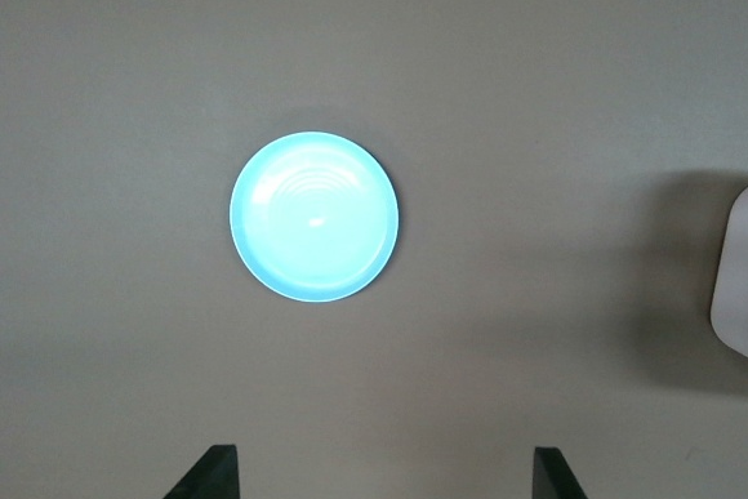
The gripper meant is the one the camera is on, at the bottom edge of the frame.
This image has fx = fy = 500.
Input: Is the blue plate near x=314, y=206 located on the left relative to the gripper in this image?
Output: yes
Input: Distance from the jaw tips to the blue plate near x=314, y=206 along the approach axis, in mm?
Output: 404 millimetres
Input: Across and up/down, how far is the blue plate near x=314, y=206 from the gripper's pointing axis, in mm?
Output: left 105 millimetres, up 116 millimetres
